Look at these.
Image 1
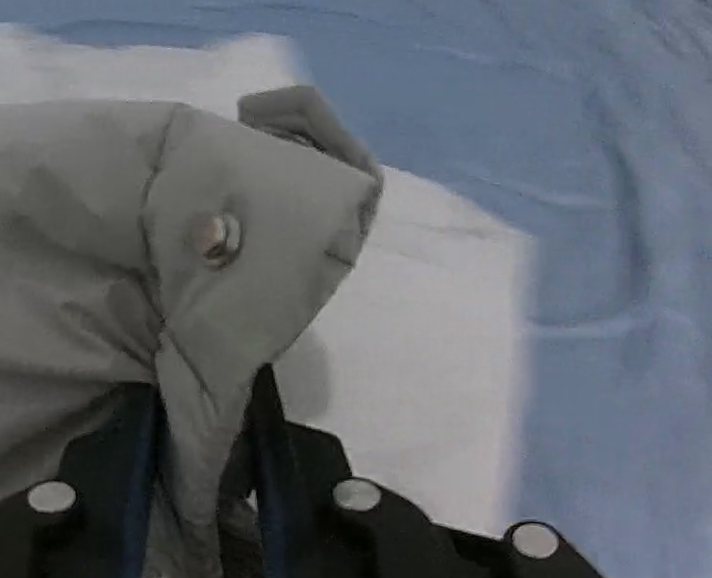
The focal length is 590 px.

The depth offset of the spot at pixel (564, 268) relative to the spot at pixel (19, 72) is 98 mm.
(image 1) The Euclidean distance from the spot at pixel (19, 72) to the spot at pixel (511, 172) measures 317 mm.
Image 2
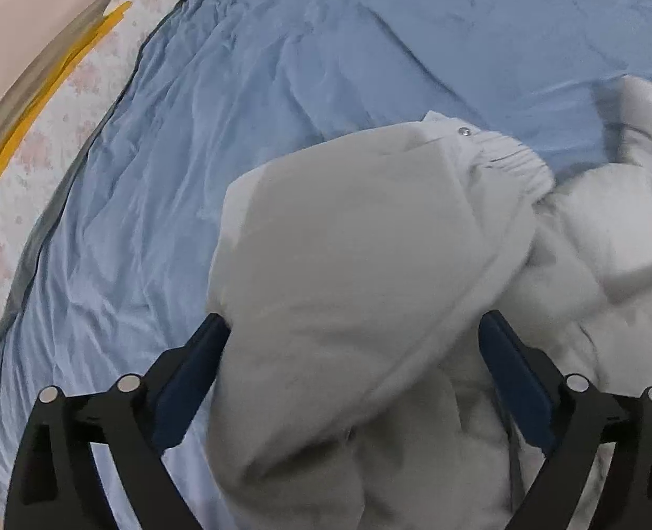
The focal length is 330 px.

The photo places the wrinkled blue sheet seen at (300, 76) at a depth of 341 mm.
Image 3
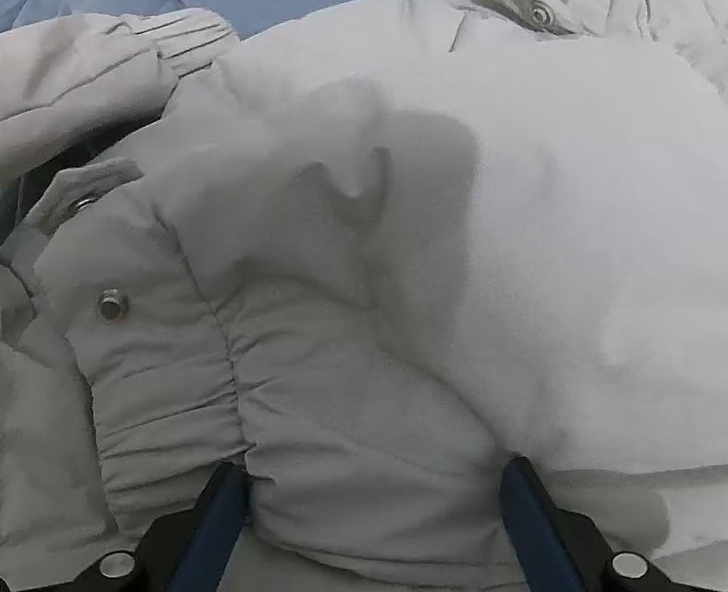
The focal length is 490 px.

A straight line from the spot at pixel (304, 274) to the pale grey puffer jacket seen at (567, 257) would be 58 mm long.
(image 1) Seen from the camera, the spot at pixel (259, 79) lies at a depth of 311 mm.
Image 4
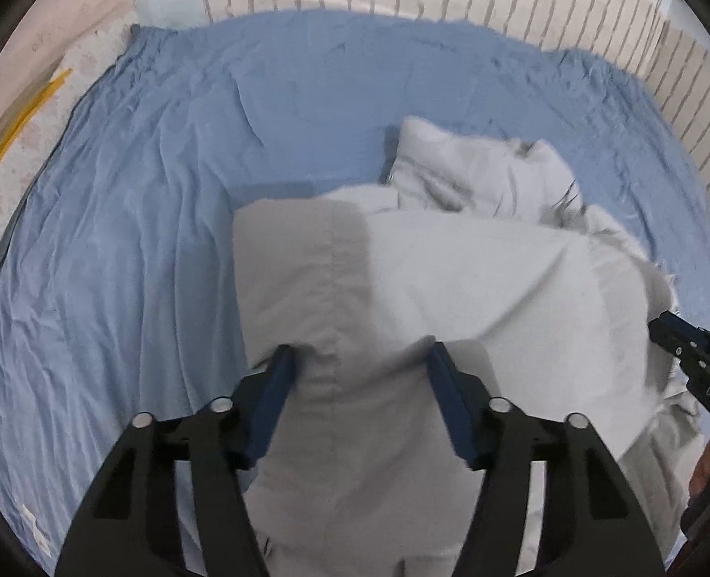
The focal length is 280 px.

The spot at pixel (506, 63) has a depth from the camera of 473 mm.
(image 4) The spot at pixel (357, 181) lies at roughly 298 mm from the camera.
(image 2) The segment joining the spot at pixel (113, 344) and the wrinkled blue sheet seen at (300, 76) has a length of 368 mm.
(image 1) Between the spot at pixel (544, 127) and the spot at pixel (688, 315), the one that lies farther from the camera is the spot at pixel (544, 127).
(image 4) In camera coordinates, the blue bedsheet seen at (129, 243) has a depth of 258 mm.
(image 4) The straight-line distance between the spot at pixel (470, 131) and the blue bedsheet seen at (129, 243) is 478 mm.
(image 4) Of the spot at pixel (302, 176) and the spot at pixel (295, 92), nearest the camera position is the spot at pixel (302, 176).
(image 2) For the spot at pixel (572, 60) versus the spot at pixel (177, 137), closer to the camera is the spot at pixel (572, 60).
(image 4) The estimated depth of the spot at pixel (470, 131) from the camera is 347 mm.
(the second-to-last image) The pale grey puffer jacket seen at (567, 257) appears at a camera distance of 96 mm.
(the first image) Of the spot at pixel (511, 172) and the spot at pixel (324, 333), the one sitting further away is the spot at pixel (511, 172).
